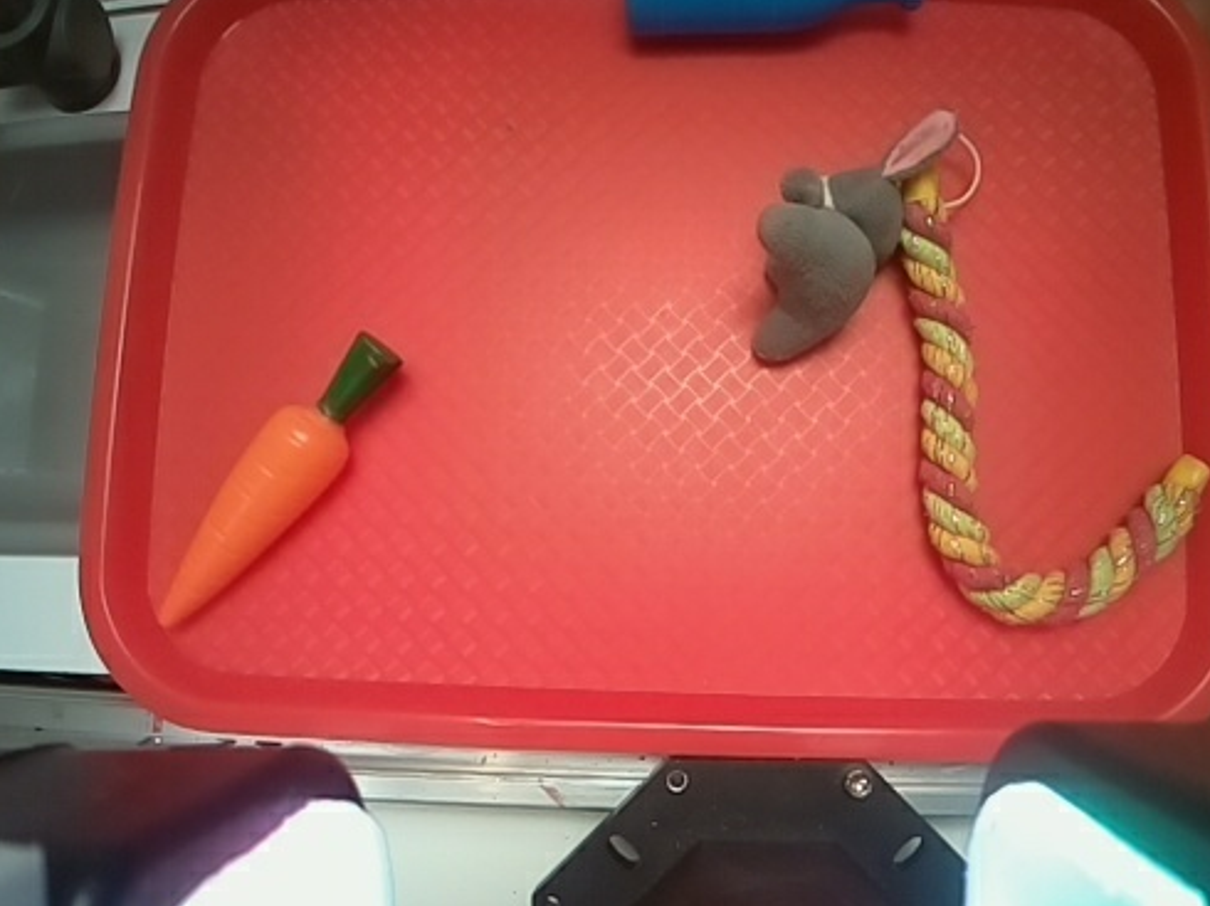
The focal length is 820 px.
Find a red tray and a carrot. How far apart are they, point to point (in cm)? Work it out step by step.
Red tray: pixel (635, 672), depth ~ 32.8 cm
Carrot: pixel (267, 497), depth ~ 31.7 cm
Offset across the image ~ 16.1 cm
Depth offset = 32.8 - 31.7 = 1.1 cm
Total distance = sqrt(offset across the image**2 + depth offset**2) = sqrt(16.1**2 + 1.1**2) = 16.1 cm
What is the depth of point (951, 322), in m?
0.329
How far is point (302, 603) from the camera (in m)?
0.329
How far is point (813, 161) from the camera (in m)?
0.345
